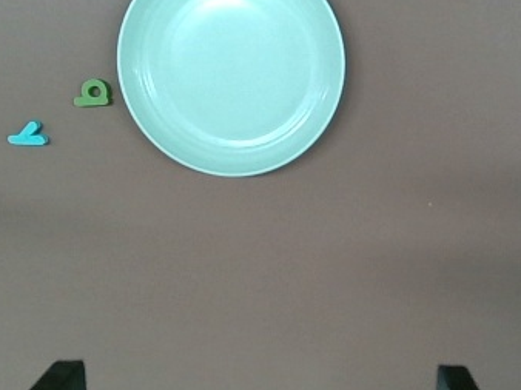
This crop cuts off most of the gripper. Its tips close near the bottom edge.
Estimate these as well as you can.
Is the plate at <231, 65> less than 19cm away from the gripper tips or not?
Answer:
nope
